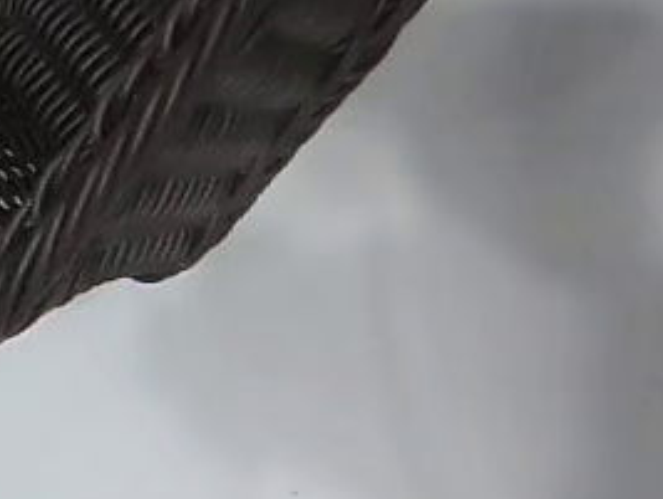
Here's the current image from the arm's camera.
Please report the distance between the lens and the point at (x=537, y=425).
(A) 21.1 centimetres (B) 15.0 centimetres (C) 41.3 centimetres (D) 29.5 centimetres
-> D
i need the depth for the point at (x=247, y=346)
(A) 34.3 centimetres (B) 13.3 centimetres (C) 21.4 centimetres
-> A
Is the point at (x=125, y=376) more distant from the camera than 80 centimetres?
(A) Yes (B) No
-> B
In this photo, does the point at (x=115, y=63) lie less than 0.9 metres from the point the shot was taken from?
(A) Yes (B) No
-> A
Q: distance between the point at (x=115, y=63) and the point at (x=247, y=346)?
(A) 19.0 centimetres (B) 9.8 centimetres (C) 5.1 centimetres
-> B
